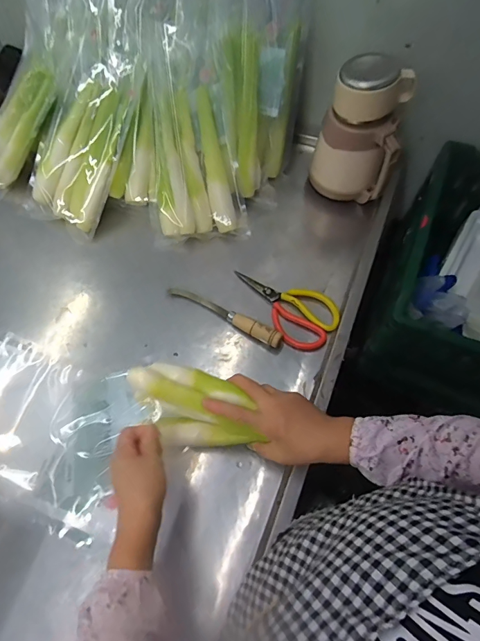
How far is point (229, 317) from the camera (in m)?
0.62
